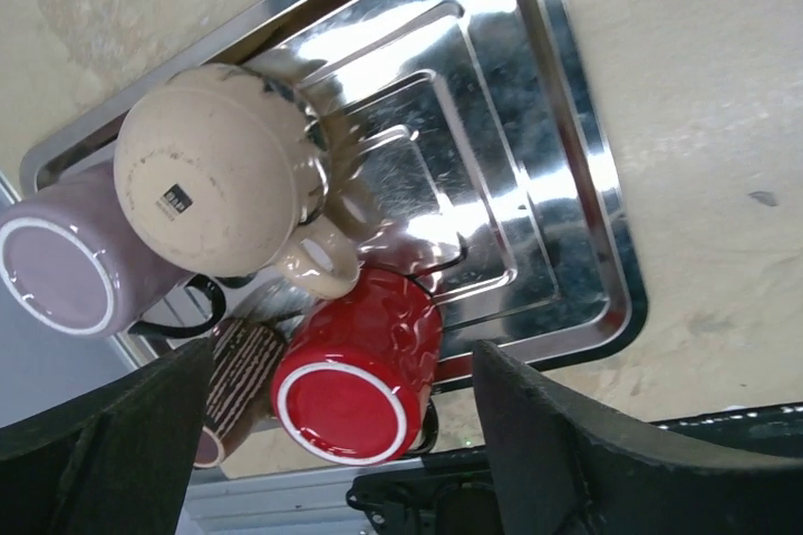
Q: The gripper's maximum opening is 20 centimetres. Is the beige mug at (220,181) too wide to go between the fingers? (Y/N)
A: N.
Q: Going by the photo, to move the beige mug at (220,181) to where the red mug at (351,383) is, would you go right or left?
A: right
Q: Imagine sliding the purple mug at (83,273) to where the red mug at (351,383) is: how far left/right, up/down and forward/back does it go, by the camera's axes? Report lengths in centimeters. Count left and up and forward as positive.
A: (-13.6, -5.5, -0.3)
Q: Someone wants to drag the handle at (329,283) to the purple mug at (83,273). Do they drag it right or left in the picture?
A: left
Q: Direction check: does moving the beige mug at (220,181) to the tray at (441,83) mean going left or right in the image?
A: right
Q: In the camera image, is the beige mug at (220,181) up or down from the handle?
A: up
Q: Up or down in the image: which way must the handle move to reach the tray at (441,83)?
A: up
